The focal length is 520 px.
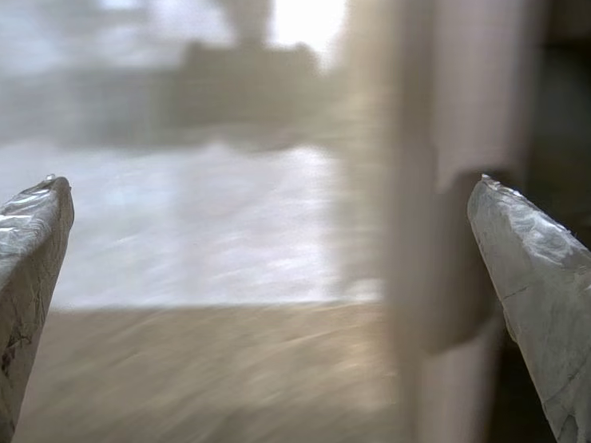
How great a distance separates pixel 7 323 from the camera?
7.9 cm

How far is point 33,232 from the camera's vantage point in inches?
3.59

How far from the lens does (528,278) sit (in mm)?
94

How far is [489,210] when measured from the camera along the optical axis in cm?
10.6

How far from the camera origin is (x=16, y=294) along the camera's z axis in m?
0.082

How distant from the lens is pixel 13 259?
84 mm
